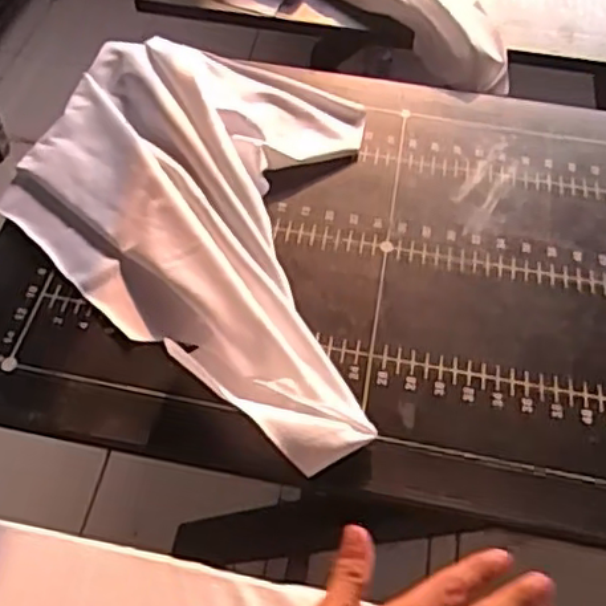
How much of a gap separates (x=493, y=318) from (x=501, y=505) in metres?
0.133

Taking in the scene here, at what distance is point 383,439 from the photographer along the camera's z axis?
54.7 centimetres

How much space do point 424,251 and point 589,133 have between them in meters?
0.218

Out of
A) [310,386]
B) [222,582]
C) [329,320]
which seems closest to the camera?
[222,582]

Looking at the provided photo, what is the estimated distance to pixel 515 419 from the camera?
0.565 m

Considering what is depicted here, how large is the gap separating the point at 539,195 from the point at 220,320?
11.79 inches

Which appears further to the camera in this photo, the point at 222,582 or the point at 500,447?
the point at 500,447

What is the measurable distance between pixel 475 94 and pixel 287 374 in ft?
1.194

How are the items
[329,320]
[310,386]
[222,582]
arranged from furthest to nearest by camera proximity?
[329,320]
[310,386]
[222,582]

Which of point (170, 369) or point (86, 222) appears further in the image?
point (86, 222)

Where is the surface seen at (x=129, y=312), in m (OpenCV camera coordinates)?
(-0.132, 0.005, 0.604)

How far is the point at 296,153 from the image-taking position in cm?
69.3

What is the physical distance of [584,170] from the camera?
699mm

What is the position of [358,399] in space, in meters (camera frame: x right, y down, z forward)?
(0.038, 0.064, 0.560)

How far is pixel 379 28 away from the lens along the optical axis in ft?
2.676

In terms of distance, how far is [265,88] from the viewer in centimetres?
74.9

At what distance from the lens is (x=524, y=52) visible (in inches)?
31.47

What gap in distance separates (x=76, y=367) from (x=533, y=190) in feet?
1.324

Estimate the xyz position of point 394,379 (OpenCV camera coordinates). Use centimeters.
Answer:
(6.4, 5.2, 57.5)

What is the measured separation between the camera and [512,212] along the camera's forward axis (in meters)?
0.663

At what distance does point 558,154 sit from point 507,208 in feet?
0.295

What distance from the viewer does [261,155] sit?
2.175 ft
